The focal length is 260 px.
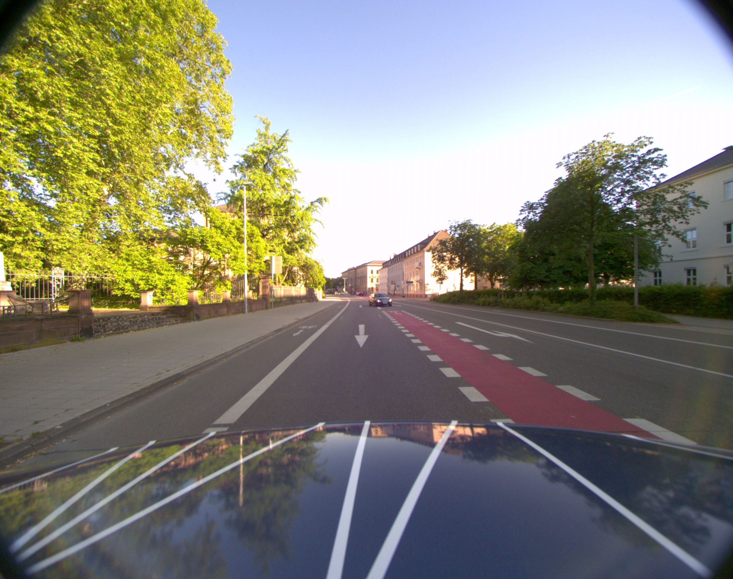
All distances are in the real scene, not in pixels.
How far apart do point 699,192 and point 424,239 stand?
54.7m

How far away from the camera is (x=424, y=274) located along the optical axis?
61359mm

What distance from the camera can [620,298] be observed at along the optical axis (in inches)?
714

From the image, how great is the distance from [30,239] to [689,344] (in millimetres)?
31049

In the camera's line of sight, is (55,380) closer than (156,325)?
Yes

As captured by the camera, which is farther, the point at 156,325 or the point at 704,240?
the point at 704,240

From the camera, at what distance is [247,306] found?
17.8 m

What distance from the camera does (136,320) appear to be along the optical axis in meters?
10.5

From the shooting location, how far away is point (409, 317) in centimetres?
1544

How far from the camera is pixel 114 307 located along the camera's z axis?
15.7 meters

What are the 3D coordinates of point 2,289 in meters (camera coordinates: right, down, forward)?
(-14.66, -0.14, 10.33)

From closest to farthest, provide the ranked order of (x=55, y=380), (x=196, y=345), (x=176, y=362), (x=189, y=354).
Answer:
(x=55, y=380)
(x=176, y=362)
(x=189, y=354)
(x=196, y=345)

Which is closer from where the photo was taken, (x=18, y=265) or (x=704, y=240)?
(x=18, y=265)

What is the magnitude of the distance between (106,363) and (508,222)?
50528mm

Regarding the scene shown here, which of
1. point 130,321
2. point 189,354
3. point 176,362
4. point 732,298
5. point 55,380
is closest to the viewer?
point 55,380

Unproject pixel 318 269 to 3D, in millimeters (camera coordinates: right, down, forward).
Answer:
(-6868, -3201, 36048)

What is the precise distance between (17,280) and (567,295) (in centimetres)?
3829

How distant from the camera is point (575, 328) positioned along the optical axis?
10718mm

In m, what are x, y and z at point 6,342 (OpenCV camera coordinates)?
(-8.31, 1.16, 5.93)

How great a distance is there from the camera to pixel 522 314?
1757 centimetres

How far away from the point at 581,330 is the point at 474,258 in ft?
63.4

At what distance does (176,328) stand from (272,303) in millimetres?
11778

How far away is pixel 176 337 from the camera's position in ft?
29.3
